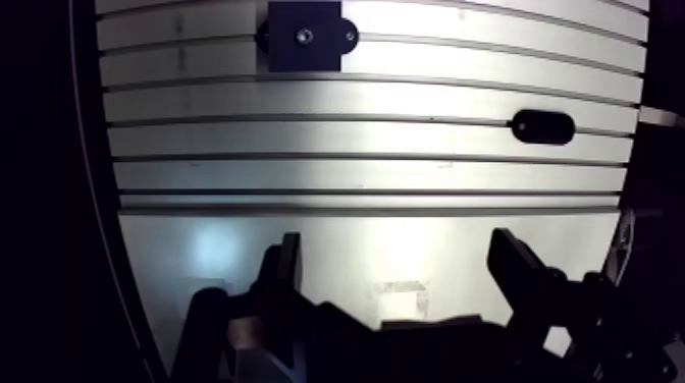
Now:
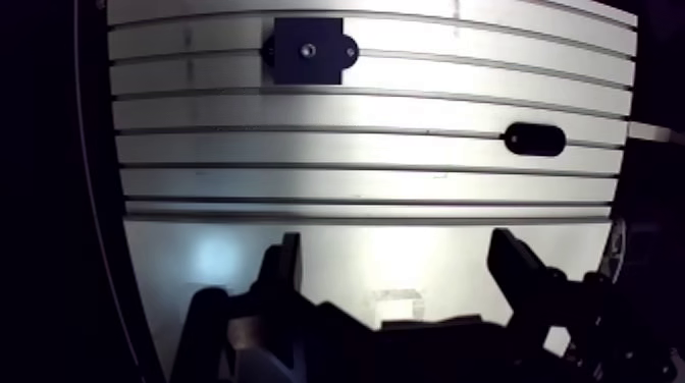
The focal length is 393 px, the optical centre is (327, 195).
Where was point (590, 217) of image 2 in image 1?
[598, 207]
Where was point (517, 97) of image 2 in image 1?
[524, 82]
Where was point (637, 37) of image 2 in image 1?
[649, 22]
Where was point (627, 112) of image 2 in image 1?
[637, 99]
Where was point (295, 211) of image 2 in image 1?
[295, 202]
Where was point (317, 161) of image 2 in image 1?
[317, 151]
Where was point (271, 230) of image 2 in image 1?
[271, 222]
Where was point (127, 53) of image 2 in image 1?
[117, 43]
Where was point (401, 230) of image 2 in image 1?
[404, 221]
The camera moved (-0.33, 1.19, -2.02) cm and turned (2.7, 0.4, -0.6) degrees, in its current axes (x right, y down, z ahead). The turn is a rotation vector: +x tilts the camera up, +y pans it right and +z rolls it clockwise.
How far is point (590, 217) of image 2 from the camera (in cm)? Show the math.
Match in image 1: (598, 207)
Lens distortion: too large to triangulate
Depth ≈ 55.0 cm
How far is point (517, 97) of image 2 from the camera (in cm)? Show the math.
Match in image 1: (524, 82)
Lens distortion: too large to triangulate
Depth ≈ 48.4 cm
